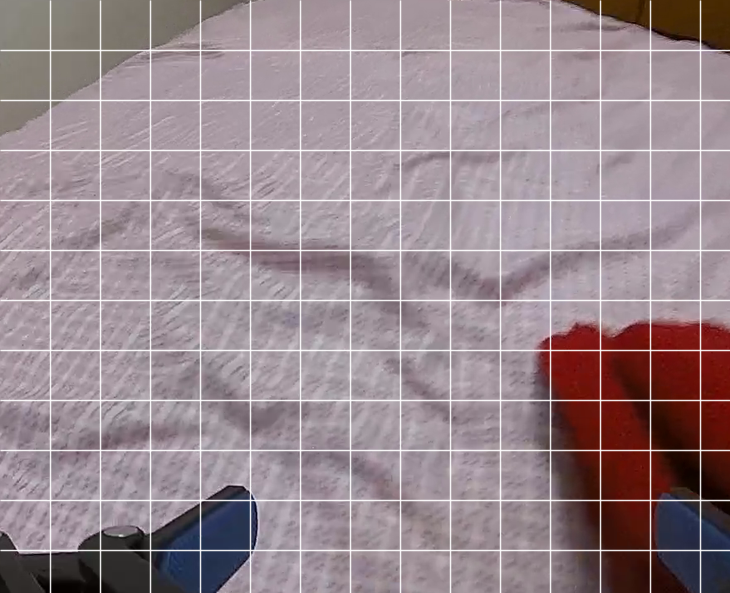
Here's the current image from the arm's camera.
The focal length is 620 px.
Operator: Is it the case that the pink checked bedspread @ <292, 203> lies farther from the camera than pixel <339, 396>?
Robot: yep
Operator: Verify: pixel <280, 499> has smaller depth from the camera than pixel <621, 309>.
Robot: yep
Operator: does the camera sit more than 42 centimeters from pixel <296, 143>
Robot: yep
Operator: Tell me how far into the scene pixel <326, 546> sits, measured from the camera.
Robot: 26.8 centimeters
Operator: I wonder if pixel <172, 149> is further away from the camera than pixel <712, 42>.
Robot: nope
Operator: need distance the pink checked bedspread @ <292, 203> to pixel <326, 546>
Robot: 29.4 centimeters
